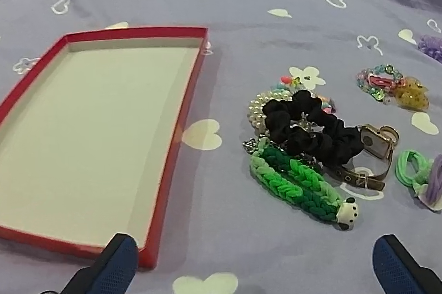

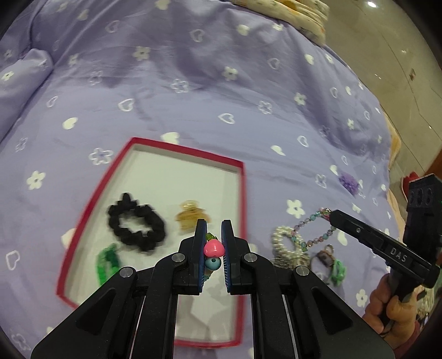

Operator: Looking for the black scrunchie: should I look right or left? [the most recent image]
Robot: left
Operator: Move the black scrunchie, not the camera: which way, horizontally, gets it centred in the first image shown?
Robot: left
